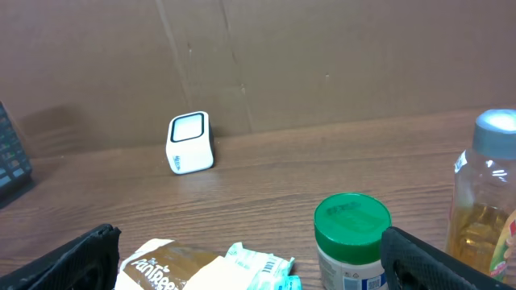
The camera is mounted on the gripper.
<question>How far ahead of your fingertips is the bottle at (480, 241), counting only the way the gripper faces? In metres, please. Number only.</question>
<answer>0.081</answer>
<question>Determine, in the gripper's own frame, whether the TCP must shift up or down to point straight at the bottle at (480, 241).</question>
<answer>down</answer>
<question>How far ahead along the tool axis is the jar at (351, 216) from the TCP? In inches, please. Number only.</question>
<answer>4.4</answer>
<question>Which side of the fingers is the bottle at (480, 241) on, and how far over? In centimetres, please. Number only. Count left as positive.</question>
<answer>-17.4</answer>
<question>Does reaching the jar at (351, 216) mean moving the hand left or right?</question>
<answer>right</answer>
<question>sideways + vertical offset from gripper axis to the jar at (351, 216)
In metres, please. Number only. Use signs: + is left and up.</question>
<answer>-0.084, -0.082</answer>
